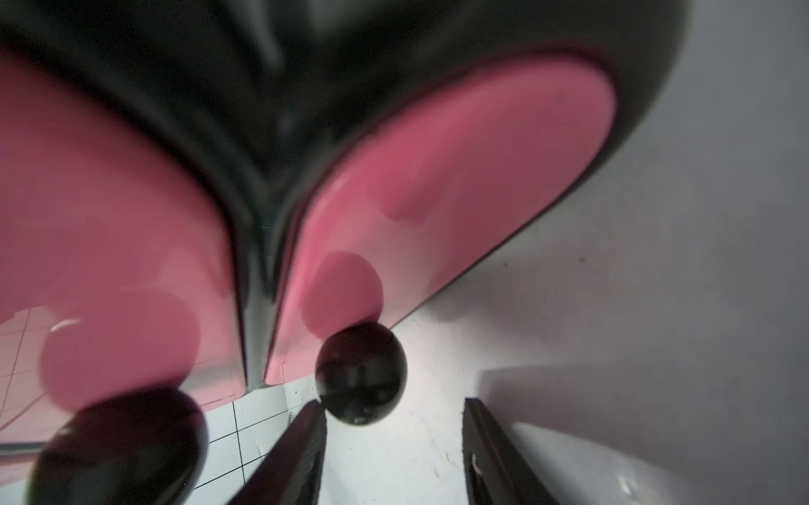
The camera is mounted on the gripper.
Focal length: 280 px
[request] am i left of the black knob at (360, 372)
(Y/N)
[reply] N
